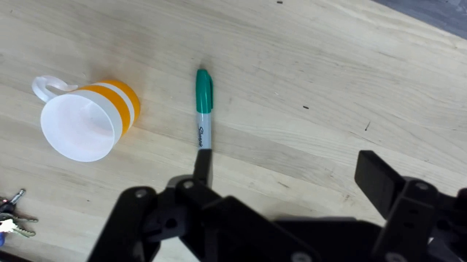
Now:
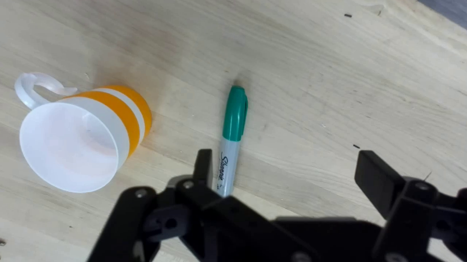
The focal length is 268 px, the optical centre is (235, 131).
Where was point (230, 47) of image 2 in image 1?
[192, 39]
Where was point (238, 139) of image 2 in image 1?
[209, 112]
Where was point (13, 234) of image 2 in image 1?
[43, 212]
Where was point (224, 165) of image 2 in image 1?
[201, 134]
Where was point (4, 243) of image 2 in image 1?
[37, 220]
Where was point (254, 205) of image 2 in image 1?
[232, 165]
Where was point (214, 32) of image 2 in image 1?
[178, 28]
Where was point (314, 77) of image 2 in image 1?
[262, 55]
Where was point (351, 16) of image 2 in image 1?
[282, 2]
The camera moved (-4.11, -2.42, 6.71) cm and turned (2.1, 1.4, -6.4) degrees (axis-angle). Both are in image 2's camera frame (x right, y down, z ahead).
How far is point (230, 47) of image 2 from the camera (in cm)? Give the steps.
In image 1: (192, 39)
Lens distortion: small
With the camera's turn undone = (192, 39) rotated by (-2.1, -1.4, 6.4) degrees = (196, 45)
Parallax in x = 196 - 230 = -34 px
Pixels from centre = 196 - 235 = -39 px
Depth = (focal length * move right - pixels from centre * move ahead) / parallax = (268 * (-4.11) - (-39) * 6.71) / (-34) = (-1101.48 - (-261.69)) / (-34) = -839.79 / (-34) = 24.7 cm
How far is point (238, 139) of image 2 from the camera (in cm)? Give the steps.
In image 1: (209, 112)
Lens distortion: small
With the camera's turn undone = (209, 112) rotated by (-2.1, -1.4, 6.4) degrees = (204, 119)
Parallax in x = 204 - 238 = -34 px
Pixels from centre = 204 - 235 = -31 px
Depth = (focal length * move right - pixels from centre * move ahead) / parallax = (268 * (-4.11) - (-31) * 6.71) / (-34) = (-1101.48 - (-208.01)) / (-34) = -893.47 / (-34) = 26.3 cm
